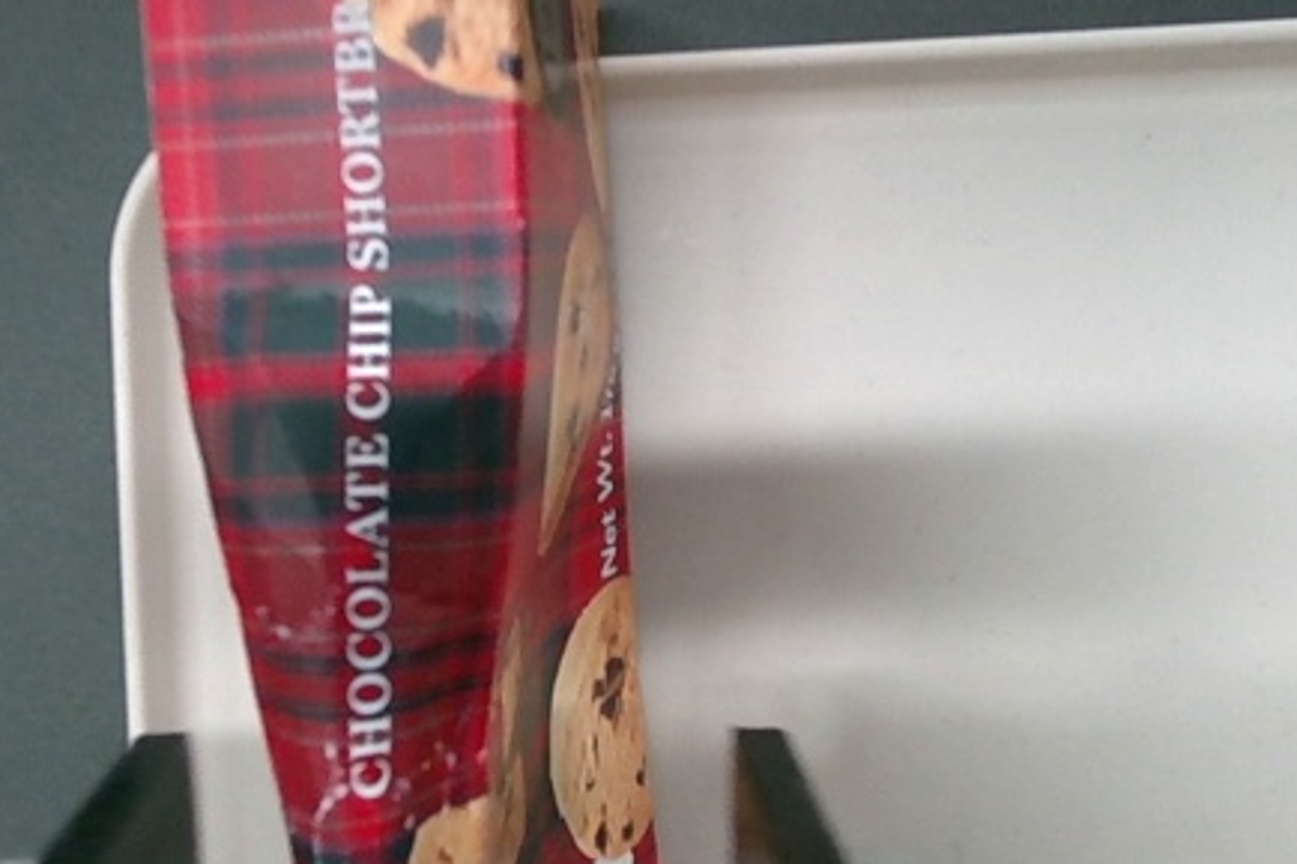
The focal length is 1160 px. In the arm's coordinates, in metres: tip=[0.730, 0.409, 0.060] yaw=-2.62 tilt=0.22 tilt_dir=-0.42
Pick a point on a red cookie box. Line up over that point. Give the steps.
Red cookie box: at (425, 429)
Going straight down, the gripper lands at: (451, 754)
Offset right in the picture: about 0.007 m (as if seen from straight overhead; perspective puts the point's pixel left of the landing spot)
Offset up in the picture: about 0.047 m
Picture right, in the arm's axes = (cos(yaw), sin(yaw)) = (cos(-2.62), sin(-2.62)) = (-0.867, -0.498)
Picture up, in the arm's axes = (-sin(yaw), cos(yaw)) = (0.498, -0.867)
Move = offset right * picture right + offset up * picture up = 0.007 * (-0.867, -0.498) + 0.047 * (0.498, -0.867) = (0.017, -0.044) m
Goal = tip + move = (0.730, 0.409) + (0.017, -0.044) = (0.747, 0.365) m
Length of the move = sqrt(0.017^2 + (-0.044)^2) = 0.047 m
Already lined up (within 0.02 m)? 0.047 >= 0.02, so no
